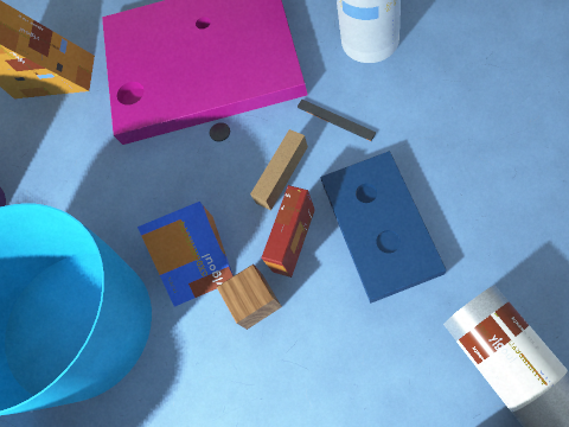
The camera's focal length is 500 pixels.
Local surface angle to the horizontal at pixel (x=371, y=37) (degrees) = 90
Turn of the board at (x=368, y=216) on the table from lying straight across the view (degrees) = 72
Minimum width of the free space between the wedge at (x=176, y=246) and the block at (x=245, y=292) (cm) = 0.8
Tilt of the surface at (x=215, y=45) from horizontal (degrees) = 0
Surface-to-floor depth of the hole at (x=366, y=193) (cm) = 0.6
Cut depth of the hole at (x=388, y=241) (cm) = 0.3
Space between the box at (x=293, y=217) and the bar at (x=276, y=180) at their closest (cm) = 1.8
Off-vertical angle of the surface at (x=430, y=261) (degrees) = 90
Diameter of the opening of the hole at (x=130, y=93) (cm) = 2.6
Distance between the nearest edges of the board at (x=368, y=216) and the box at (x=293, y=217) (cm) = 1.4
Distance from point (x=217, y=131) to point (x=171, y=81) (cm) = 6.6
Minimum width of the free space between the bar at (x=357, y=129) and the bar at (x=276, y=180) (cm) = 3.1
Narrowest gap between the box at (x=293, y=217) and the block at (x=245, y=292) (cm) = 0.8
